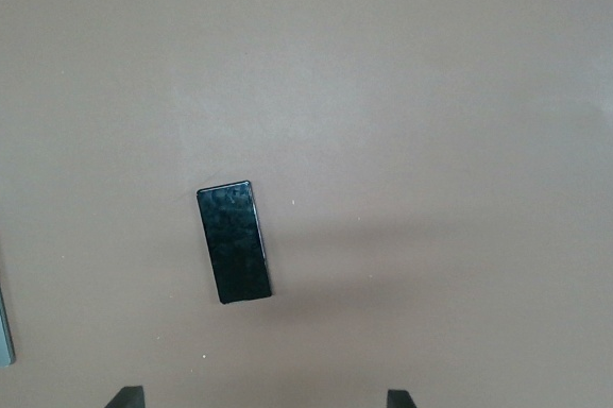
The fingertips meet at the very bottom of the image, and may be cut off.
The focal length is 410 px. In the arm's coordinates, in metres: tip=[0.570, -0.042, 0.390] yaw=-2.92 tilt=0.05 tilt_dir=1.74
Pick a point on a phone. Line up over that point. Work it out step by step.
Phone: at (226, 205)
Spot straight below the gripper: (286, 246)
Error right in the picture ~ -0.078 m
Error up in the picture ~ 0.055 m
Picture right, in the arm's axes = (cos(yaw), sin(yaw)) = (cos(-2.92), sin(-2.92)) = (-0.976, -0.220)
Picture up, in the arm's axes = (-sin(yaw), cos(yaw)) = (0.220, -0.976)
Move = error right * picture right + error up * picture up = -0.078 * (-0.976, -0.220) + 0.055 * (0.220, -0.976) = (0.088, -0.037) m
Goal = tip + move = (0.570, -0.042) + (0.088, -0.037) = (0.658, -0.079) m
Length of the move = sqrt(0.088**2 + (-0.037)**2) = 0.095 m
Lined up before moving (within 0.02 m)? 0.095 >= 0.02, so no
